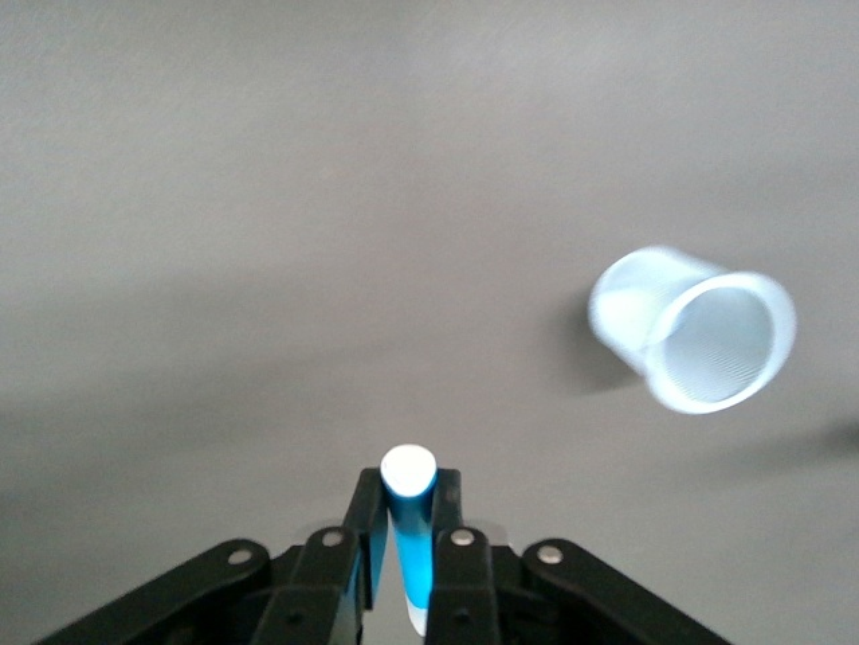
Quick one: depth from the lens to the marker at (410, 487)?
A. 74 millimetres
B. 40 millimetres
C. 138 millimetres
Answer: C
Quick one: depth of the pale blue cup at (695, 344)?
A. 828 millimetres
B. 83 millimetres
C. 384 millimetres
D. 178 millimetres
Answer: C
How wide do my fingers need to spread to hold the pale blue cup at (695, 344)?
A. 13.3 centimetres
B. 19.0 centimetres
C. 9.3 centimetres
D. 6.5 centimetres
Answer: C
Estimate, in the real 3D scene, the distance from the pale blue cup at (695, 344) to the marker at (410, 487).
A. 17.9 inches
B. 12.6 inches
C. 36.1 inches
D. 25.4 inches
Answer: B
